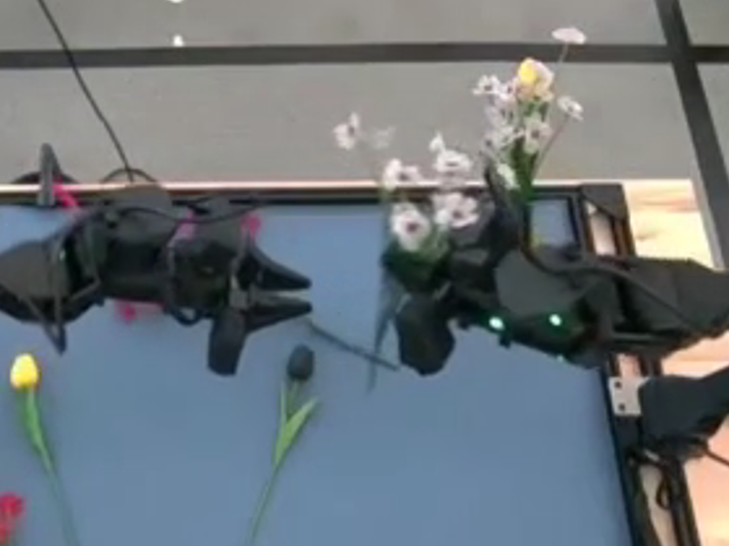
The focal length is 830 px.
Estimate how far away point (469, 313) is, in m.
0.729
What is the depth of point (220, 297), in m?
0.797
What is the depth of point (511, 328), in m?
0.706
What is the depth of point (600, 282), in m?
0.605
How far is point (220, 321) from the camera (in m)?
0.757
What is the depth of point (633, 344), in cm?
64.0
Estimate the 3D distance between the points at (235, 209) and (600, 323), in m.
0.377
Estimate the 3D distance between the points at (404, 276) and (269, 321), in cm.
13.9
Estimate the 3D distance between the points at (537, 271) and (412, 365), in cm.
14.5
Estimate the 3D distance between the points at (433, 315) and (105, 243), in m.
0.292
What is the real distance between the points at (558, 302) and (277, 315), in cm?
29.1
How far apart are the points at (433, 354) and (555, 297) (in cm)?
13.5
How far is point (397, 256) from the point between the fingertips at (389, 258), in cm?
1.0
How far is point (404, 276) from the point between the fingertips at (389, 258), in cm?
2.9
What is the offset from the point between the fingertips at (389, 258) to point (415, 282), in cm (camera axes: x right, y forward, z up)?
2.0, -2.8, -2.4
